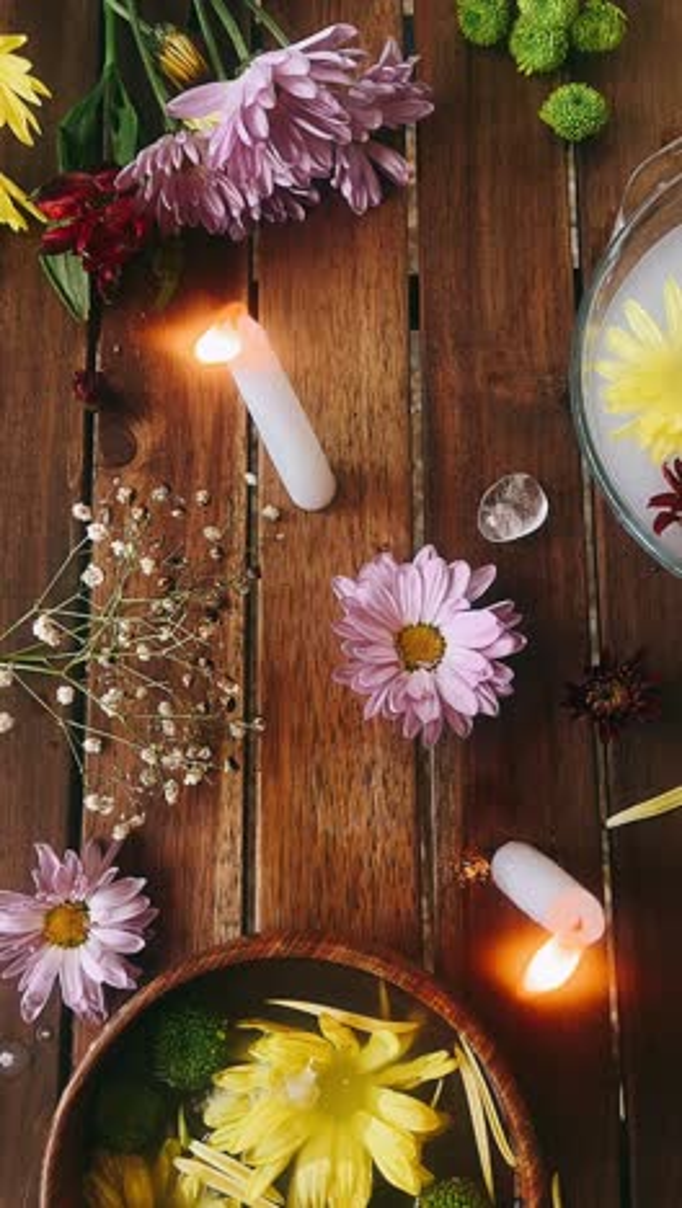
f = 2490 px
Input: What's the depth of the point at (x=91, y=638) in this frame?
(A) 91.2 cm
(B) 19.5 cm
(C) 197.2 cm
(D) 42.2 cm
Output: (A)
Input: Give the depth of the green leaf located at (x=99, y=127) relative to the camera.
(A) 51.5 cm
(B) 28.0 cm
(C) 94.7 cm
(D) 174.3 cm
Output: (C)
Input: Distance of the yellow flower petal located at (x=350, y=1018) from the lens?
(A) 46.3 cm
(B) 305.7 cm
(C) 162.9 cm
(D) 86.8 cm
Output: (D)
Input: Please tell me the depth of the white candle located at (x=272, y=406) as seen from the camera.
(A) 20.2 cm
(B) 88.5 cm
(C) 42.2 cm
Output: (B)
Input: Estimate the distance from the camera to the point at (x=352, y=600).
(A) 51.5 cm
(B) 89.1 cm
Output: (B)
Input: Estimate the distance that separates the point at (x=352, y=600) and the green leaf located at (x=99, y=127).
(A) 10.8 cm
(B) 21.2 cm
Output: (B)
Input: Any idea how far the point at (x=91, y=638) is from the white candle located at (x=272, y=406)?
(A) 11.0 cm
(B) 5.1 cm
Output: (A)
